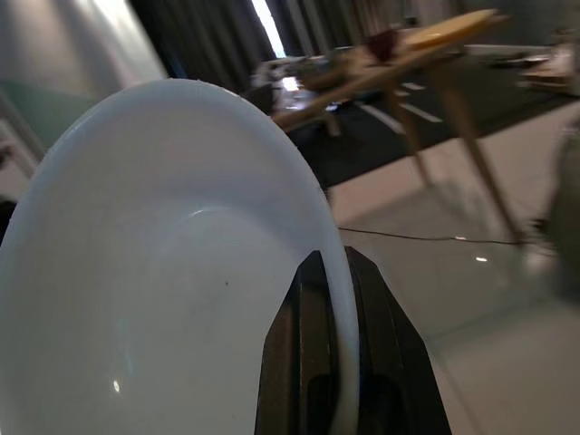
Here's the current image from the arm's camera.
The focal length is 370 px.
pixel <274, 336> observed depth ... 2.8 inches
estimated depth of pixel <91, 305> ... 5.7 inches
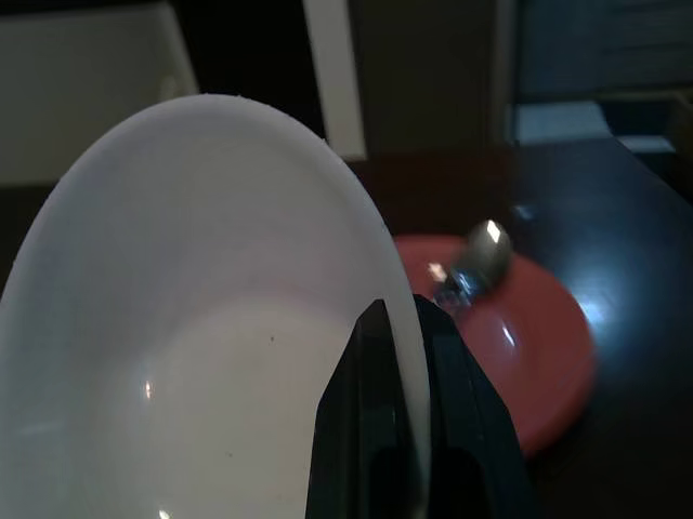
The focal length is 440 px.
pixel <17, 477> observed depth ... 4.9 inches
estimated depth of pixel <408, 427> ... 2.7 inches
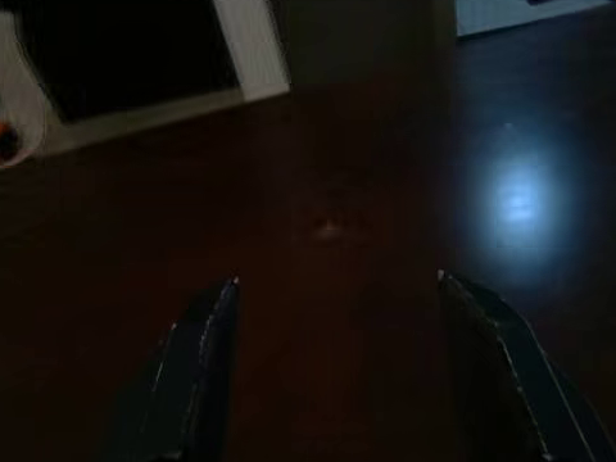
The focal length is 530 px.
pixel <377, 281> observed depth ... 11.8 inches
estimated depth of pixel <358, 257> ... 12.6 inches
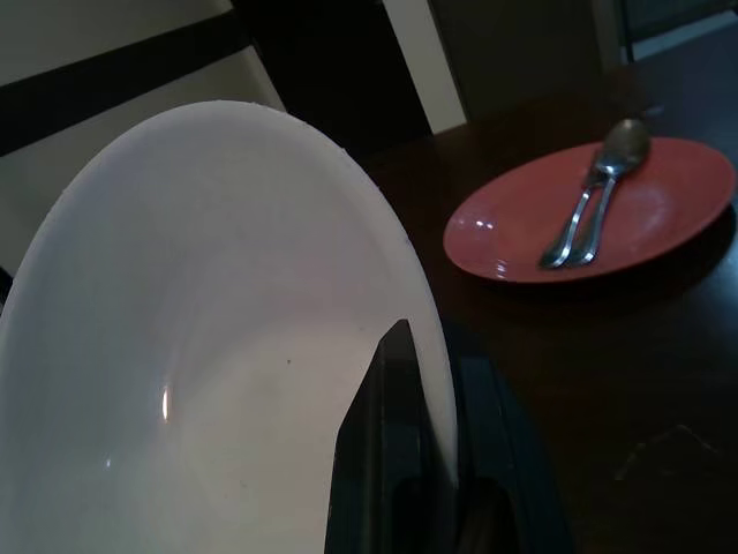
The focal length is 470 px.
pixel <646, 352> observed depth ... 9.6 inches
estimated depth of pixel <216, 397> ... 5.7 inches
